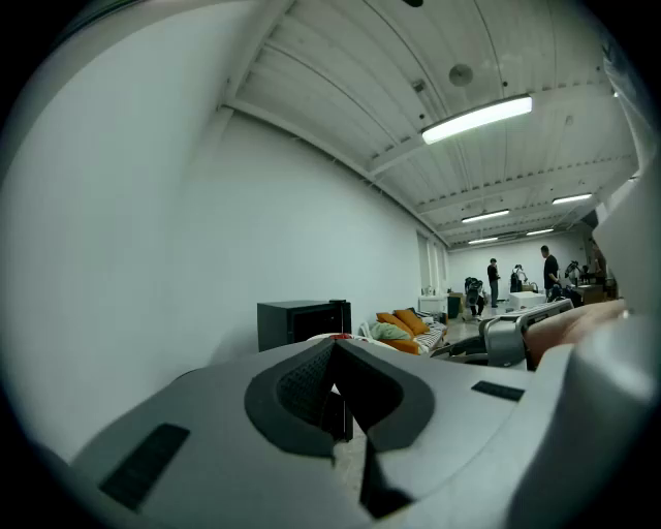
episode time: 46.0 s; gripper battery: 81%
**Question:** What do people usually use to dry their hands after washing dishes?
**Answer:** A kitchen towel

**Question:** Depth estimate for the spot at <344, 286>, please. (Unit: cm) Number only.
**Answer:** 169

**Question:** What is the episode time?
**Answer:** The episode time is 46.0 seconds.

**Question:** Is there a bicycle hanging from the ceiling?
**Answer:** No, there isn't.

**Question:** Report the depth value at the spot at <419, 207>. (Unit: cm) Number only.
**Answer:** 318

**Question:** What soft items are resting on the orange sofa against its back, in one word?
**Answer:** Cushions

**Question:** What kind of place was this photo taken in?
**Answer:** A large white-walled indoor room

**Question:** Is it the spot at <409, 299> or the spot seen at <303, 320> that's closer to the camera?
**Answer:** spot seen at <303, 320>

